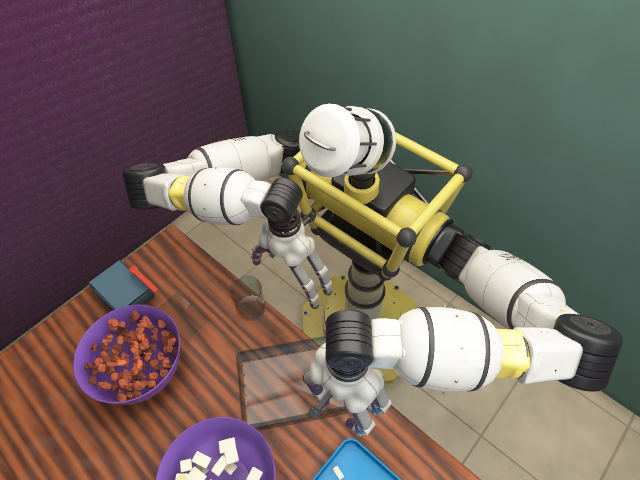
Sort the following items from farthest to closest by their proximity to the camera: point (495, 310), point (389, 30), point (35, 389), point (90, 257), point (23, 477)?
point (90, 257)
point (389, 30)
point (35, 389)
point (23, 477)
point (495, 310)

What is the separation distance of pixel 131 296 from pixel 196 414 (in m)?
0.446

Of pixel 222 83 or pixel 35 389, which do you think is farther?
pixel 222 83

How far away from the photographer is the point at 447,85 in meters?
1.711

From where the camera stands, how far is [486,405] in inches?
85.31

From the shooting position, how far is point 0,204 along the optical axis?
6.411 feet

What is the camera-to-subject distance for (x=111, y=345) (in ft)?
4.992

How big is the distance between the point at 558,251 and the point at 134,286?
1532mm

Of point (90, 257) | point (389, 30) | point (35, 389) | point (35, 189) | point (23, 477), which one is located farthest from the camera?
point (90, 257)

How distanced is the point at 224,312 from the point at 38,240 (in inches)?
44.05

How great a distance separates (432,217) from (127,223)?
1.735 metres

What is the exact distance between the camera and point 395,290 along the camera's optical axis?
2.463m

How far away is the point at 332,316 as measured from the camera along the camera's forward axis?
867 millimetres

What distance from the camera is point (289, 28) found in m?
2.088

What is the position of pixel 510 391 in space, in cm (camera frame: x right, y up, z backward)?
(85.6, -68.1, -220.1)

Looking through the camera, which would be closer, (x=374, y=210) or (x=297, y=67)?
(x=374, y=210)

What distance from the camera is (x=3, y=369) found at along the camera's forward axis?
152.0cm

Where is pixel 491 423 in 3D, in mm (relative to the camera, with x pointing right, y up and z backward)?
(743, -795, -2122)

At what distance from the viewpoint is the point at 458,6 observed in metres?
1.496

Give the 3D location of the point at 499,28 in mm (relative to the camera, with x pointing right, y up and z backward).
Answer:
(532, 626, -1451)

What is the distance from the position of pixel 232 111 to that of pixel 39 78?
3.440ft

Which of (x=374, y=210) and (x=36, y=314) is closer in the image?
(x=374, y=210)

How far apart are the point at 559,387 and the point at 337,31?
1814mm
